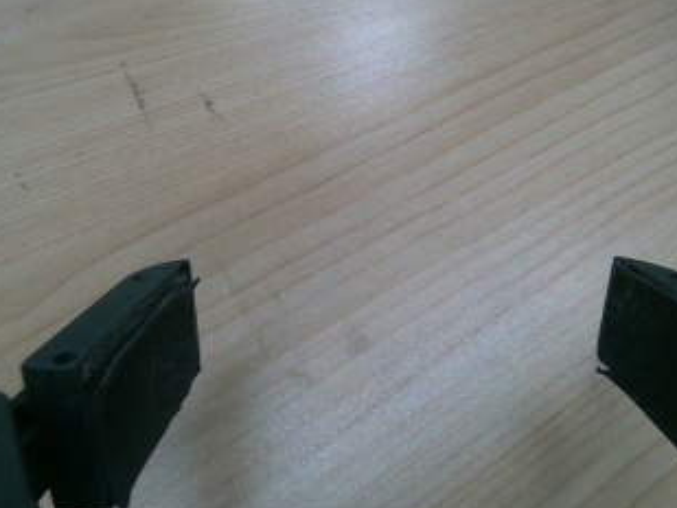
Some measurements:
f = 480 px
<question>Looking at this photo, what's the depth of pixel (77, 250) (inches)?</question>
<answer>~5.4 inches</answer>
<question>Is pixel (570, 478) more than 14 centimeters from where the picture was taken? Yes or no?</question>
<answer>no</answer>
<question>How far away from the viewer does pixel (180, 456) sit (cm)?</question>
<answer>~10.7 centimeters</answer>
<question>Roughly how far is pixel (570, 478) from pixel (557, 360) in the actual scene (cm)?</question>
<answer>~2.7 centimeters</answer>
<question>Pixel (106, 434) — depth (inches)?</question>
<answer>~2.6 inches</answer>
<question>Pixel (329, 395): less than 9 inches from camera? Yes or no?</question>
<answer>yes</answer>
